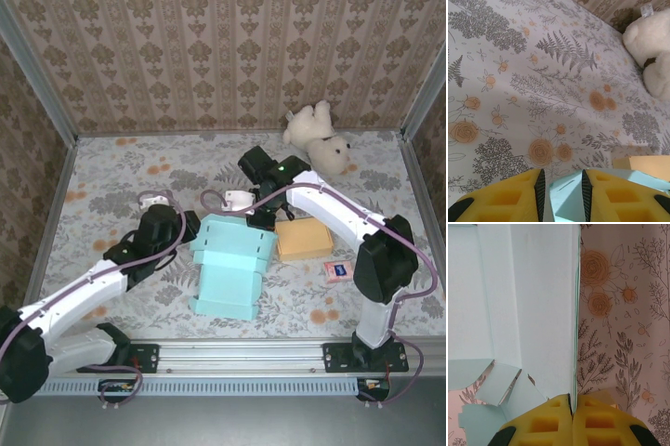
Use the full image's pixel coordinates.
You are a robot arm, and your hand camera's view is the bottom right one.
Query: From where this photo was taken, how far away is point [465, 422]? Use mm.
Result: ~233 mm
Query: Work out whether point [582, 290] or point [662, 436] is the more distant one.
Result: point [662, 436]
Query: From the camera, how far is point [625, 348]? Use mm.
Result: ~227 mm
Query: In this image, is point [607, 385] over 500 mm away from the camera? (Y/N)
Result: N
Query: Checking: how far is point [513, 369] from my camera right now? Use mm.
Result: ~214 mm
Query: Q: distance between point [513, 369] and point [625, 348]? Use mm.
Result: ~140 mm
